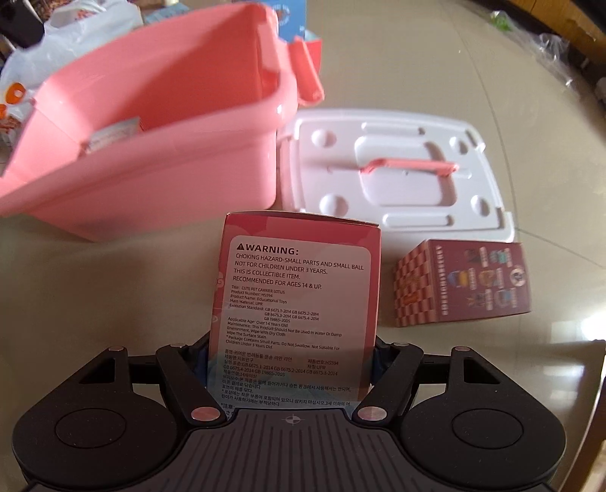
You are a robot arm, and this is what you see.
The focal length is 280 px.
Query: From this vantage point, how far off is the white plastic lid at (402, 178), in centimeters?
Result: 28
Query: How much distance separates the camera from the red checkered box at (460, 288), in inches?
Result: 7
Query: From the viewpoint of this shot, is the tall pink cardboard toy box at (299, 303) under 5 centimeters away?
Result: no
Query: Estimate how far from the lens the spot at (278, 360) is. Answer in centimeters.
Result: 10
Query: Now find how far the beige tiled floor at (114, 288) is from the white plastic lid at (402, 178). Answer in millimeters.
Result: 340
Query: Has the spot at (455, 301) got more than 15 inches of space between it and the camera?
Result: no
